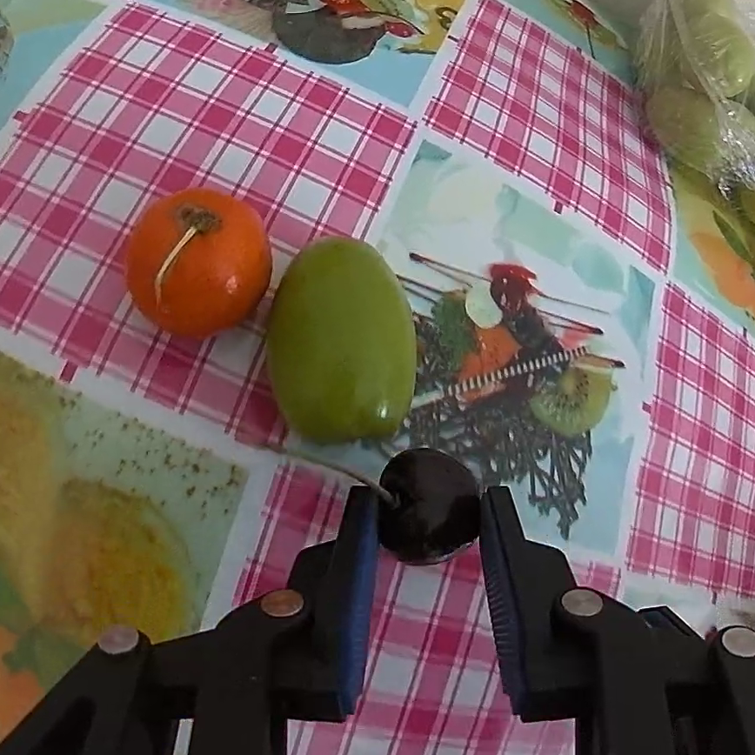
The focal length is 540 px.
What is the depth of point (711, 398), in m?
0.215
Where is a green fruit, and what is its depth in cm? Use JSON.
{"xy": [341, 336], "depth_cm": 12.1}
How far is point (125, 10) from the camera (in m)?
0.143
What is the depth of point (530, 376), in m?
0.176
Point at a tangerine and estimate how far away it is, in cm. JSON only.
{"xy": [197, 249], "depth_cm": 10.9}
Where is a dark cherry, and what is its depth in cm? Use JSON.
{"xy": [428, 524], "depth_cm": 11.5}
